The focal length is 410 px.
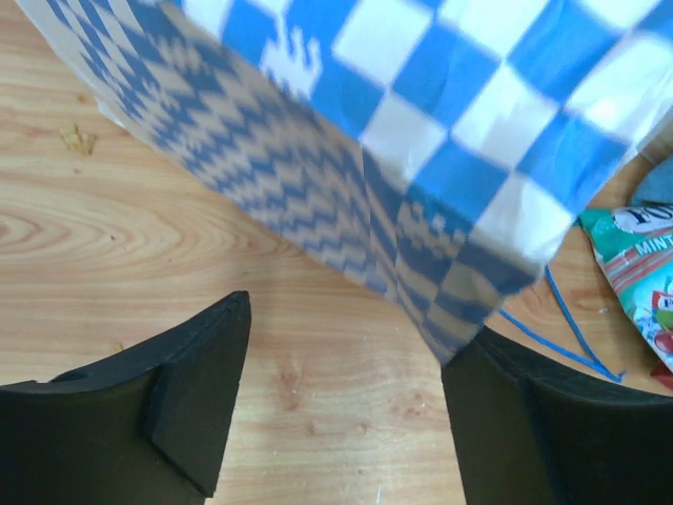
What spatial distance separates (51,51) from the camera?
27.4 centimetres

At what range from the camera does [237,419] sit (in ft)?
0.855

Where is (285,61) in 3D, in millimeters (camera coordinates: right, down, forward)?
(-10, -32, 68)

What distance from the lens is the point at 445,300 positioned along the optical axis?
88 millimetres

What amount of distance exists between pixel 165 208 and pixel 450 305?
0.778 feet

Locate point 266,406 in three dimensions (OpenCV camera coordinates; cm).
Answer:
(-5.0, 9.8, 26.6)

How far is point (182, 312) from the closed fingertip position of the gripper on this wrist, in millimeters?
156

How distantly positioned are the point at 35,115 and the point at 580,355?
432 millimetres

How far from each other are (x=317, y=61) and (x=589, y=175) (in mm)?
44

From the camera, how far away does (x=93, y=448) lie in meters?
0.060

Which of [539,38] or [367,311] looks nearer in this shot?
[539,38]

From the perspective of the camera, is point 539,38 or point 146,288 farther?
point 146,288

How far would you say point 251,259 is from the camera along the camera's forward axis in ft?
0.922

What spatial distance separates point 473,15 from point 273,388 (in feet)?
0.827

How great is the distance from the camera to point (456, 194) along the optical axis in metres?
0.060

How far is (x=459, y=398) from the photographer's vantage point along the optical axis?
119mm

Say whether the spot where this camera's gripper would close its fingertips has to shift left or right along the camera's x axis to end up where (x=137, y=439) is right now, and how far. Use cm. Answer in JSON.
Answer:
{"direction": "left", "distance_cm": 3.5}

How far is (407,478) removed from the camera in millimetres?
278

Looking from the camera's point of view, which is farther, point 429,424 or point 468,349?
point 429,424

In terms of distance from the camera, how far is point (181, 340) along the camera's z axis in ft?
0.322

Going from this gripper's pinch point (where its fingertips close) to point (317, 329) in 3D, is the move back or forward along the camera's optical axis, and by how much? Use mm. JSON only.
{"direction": "forward", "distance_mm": 133}

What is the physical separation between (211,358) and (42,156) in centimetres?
23.8

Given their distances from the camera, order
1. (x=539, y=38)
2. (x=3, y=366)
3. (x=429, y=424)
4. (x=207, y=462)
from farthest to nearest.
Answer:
1. (x=429, y=424)
2. (x=3, y=366)
3. (x=207, y=462)
4. (x=539, y=38)

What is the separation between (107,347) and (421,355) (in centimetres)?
20.7

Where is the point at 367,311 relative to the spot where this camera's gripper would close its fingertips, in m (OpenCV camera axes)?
(0.018, 0.021, 0.144)

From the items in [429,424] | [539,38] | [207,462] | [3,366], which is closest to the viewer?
[539,38]

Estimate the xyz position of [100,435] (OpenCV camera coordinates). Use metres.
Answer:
(-0.036, 0.027, 0.060)
